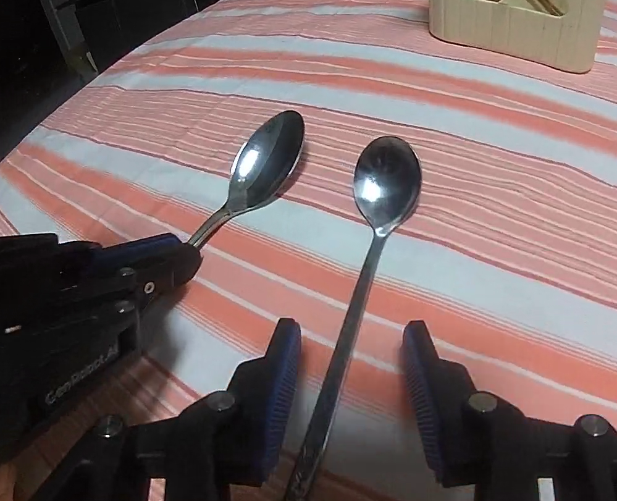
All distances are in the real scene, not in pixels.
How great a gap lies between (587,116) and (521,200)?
0.114 meters

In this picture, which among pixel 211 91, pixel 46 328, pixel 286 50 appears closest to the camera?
pixel 46 328

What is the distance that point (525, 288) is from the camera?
0.143 metres

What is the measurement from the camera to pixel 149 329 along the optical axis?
0.552ft

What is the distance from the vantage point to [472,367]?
13.0 cm

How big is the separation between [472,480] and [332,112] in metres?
0.230

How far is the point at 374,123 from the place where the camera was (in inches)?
9.02

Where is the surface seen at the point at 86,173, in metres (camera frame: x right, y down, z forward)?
(-0.181, -0.059, 0.266)

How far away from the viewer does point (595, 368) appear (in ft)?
0.374

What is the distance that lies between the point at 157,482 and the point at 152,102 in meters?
0.310

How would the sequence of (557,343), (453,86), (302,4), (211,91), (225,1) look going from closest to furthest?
1. (557,343)
2. (453,86)
3. (211,91)
4. (302,4)
5. (225,1)

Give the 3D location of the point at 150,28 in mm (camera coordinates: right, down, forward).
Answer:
(-515, -675, 963)

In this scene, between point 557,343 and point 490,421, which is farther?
point 557,343

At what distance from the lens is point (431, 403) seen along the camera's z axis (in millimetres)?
82

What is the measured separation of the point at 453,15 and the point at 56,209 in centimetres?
36.7

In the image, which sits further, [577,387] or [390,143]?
[390,143]

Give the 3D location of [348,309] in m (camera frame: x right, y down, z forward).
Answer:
(0.016, 0.024, 0.155)

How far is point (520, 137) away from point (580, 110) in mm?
71

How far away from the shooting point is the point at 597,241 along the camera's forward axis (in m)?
0.146

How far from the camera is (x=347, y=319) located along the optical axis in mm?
152

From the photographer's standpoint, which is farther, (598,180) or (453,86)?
(453,86)

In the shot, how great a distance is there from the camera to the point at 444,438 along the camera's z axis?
70 mm

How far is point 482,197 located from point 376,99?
11.4cm
